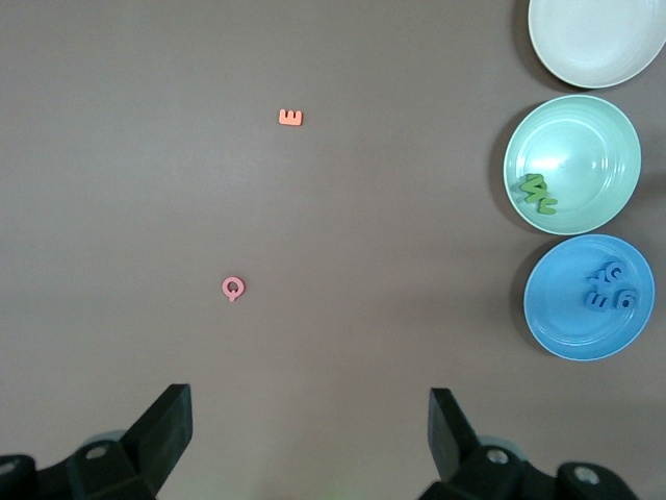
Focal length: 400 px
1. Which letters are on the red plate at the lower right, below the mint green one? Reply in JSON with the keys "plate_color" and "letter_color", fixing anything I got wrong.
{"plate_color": "blue, not red", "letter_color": "blue"}
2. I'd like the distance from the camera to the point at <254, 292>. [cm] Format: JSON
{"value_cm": 63.1}
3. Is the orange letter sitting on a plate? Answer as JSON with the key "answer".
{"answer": "no"}
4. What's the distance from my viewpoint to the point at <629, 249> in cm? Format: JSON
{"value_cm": 59.7}
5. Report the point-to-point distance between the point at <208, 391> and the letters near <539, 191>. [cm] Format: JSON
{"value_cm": 60.2}
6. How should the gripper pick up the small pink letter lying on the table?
Pinch it gently by its edges.
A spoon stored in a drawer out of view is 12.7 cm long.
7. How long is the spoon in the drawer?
The spoon is 12.7 cm long.
